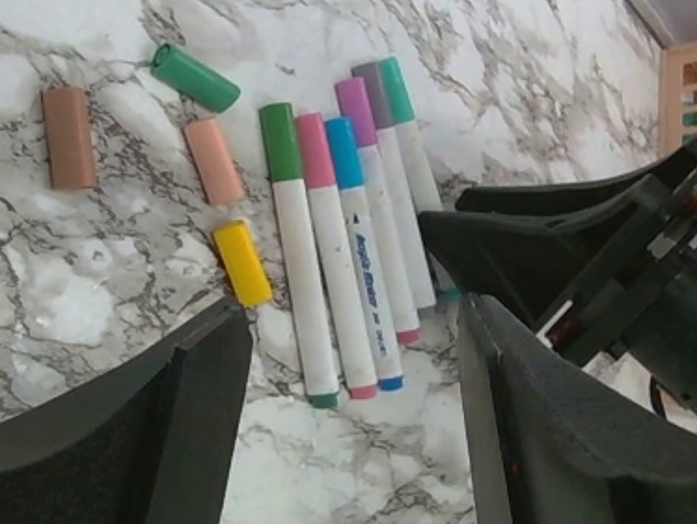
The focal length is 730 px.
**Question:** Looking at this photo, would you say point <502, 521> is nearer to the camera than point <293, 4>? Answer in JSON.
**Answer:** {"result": true}

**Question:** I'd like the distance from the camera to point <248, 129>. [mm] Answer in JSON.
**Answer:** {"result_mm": 282}

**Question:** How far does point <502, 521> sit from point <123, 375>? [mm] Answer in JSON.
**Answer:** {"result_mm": 54}

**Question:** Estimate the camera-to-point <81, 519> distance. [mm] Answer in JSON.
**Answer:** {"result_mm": 68}

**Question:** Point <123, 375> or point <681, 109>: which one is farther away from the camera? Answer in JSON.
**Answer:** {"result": "point <681, 109>"}

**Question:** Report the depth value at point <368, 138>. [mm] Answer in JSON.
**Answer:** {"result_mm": 318}

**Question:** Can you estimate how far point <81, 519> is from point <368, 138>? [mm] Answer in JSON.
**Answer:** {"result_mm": 264}

